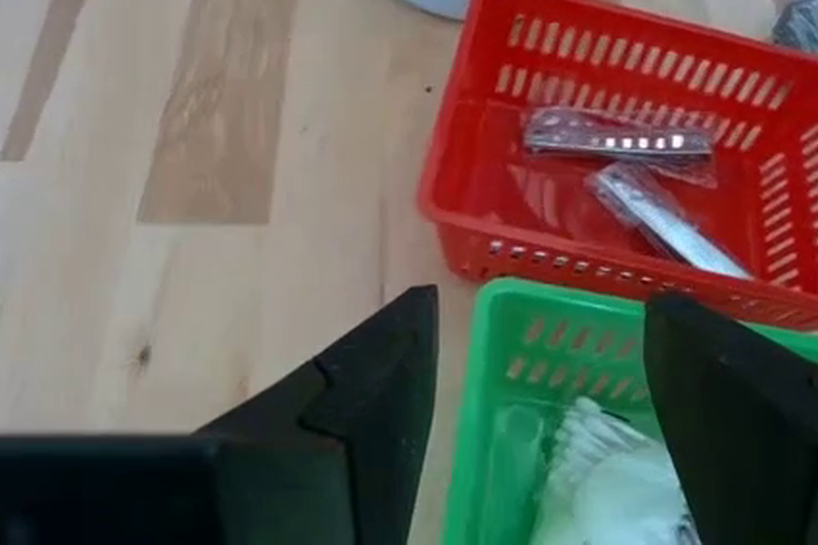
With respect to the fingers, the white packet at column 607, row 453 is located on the right.
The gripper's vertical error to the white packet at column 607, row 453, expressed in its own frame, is 3.1 in down.
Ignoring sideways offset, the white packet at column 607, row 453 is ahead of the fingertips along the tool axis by 2.0 in.
